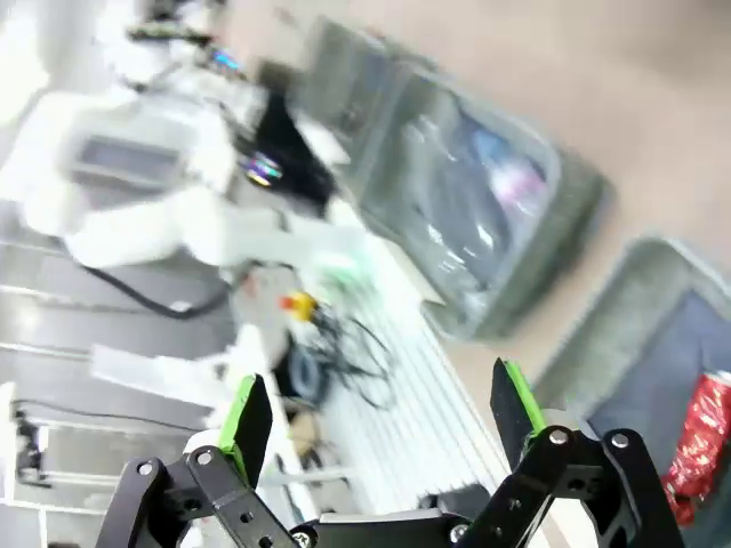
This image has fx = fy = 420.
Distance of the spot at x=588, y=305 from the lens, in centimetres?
30.4 centimetres.
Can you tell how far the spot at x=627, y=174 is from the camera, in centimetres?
I'd say 32.0 centimetres.
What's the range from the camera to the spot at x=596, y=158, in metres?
Depth: 0.353 metres.
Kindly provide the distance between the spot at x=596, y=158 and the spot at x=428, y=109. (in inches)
About 9.7 inches, straight-line.
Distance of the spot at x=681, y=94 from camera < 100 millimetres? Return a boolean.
False
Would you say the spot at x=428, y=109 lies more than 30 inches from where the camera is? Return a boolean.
False
